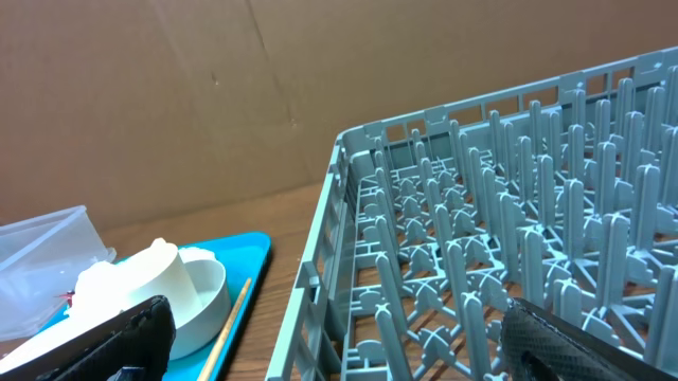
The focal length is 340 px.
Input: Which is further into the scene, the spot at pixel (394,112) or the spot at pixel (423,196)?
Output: The spot at pixel (394,112)
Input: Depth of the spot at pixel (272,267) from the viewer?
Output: About 45.2 cm
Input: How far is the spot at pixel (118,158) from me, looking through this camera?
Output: About 66.7 cm
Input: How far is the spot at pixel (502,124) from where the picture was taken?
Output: About 47.4 cm
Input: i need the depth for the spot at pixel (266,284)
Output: About 42.3 cm
